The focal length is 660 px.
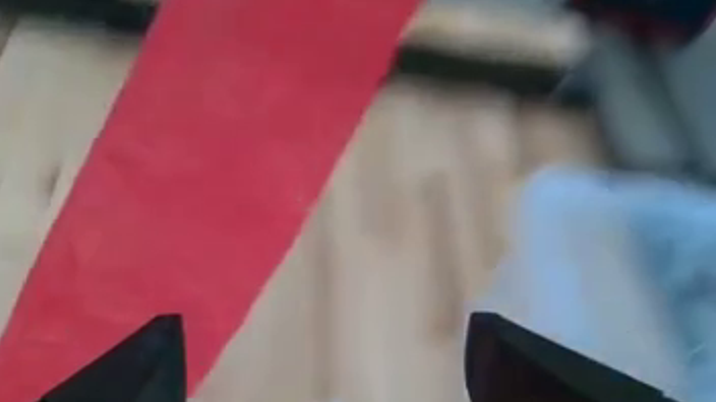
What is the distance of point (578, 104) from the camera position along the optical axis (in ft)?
2.611

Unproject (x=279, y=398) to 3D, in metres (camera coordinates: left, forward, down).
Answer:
(0.056, 0.456, 0.140)

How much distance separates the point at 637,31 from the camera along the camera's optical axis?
2625 mm

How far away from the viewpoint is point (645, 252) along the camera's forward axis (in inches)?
16.84

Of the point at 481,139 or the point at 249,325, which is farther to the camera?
the point at 481,139

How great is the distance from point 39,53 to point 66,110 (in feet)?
0.291

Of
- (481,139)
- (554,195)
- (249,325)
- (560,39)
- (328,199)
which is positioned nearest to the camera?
(554,195)

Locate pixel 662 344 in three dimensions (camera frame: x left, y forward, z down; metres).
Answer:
(-0.163, 0.378, 0.079)

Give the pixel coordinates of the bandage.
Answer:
[251,102]

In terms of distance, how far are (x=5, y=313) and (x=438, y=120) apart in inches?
18.58

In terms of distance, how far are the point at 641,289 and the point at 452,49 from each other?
461 millimetres

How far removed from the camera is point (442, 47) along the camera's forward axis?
0.799 meters

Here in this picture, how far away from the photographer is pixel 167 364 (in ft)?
0.278

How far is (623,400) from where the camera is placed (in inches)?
3.05

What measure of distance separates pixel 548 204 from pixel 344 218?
20.8 centimetres

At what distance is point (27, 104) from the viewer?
1.894ft

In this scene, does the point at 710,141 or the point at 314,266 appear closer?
the point at 314,266

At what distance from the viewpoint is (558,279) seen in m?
0.392
